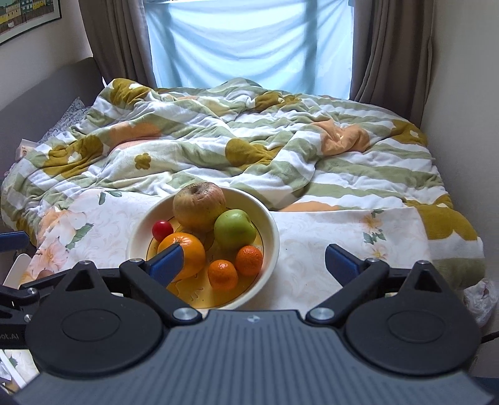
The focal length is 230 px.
In image terms, the vertical direction the red tomato at pixel (x=162, y=228) must move to reach the bowl at pixel (x=195, y=290) is down.
To sit at the horizontal centre of the frame, the red tomato at pixel (x=162, y=228) should move right.
Shifting the bowl at pixel (x=195, y=290) onto where the green apple at pixel (x=234, y=231) is means going, along the camera's axes, 1.9 inches to the right, 2.8 inches up and 0.4 inches forward.
